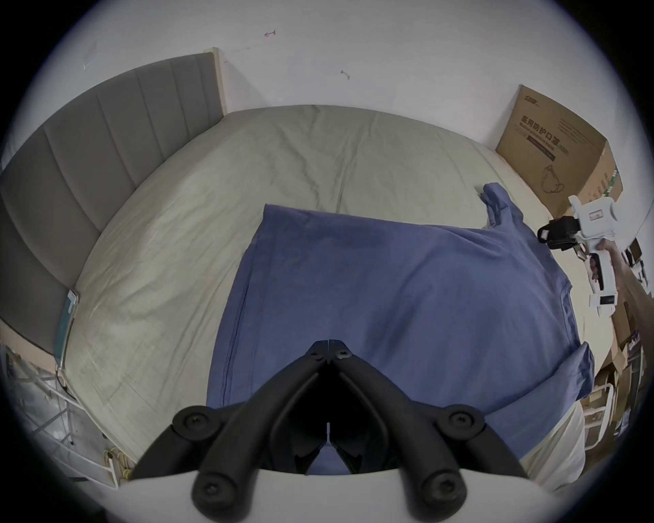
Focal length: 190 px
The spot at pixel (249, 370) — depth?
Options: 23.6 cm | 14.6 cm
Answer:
14.6 cm
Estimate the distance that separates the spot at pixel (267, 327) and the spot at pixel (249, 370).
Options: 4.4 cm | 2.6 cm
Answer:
4.4 cm
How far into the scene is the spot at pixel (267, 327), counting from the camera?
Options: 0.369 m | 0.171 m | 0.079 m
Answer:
0.171 m
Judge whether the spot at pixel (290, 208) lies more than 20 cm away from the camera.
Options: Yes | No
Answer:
Yes
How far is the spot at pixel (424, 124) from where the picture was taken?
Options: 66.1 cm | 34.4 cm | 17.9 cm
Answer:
66.1 cm
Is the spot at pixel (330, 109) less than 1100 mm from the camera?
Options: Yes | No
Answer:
Yes
